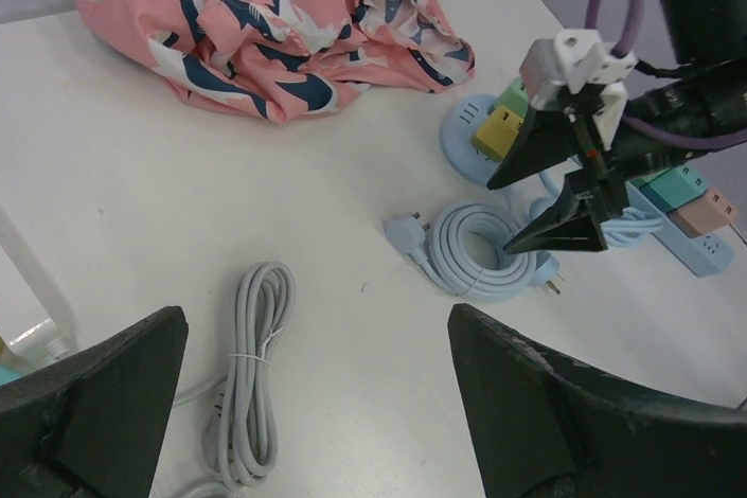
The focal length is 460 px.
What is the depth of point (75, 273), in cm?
37.1
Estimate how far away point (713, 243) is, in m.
0.532
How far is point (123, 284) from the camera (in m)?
0.378
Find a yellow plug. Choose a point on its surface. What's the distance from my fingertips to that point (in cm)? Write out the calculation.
Where the fingertips would meet: pixel (317, 313), depth ~ 14.9 cm
Yellow plug: pixel (498, 131), depth ~ 46.4 cm
Forward = object depth - fingertip depth = 46.4 - 14.9 = 31.5 cm
Right of the fingertips ~ 18.0 cm
Down from the fingertips ~ -14.5 cm
Distance = sqrt(forward**2 + right**2 + down**2) = sqrt(31.5**2 + 18.0**2 + (-14.5)**2) = 39.1 cm
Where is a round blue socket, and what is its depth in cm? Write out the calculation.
Pixel: (476, 166)
Edge pixels: (468, 97), (469, 179)
Size in the image = sqrt((469 - 468)**2 + (179 - 97)**2) = 82 px
Actual size ~ 9.6 cm
Distance = focal length * actual size / size in the image = 460 * 9.6 / 82 = 53.9 cm
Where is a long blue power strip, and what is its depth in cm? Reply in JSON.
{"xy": [704, 253], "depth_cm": 52.4}
